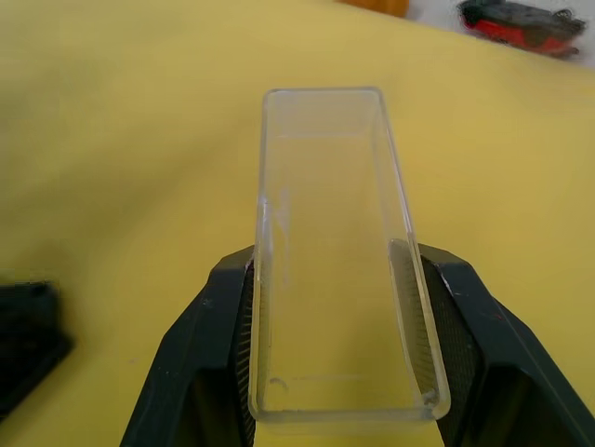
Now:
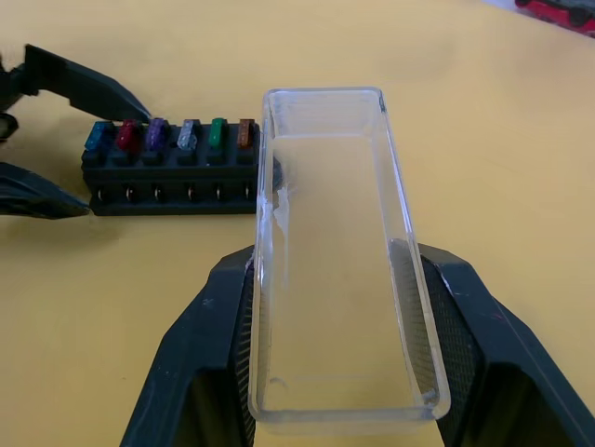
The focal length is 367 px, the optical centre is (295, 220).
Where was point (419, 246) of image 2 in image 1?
on the gripper
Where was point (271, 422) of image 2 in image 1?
on the gripper
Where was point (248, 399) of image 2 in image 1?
on the gripper
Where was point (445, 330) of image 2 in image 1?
on the gripper
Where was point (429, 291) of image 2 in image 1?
on the gripper
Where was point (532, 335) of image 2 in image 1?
on the gripper
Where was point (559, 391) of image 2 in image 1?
on the gripper
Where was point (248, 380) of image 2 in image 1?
on the gripper
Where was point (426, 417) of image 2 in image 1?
on the gripper
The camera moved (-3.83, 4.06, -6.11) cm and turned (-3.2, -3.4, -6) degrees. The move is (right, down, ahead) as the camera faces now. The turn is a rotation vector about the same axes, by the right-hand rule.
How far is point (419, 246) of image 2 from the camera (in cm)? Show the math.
Match in image 1: it moves with the camera, so can't triangulate
Depth by eye ≈ 9.1 cm
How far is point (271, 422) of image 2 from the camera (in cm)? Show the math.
Match in image 1: it moves with the camera, so can't triangulate
Depth by eye ≈ 6.6 cm
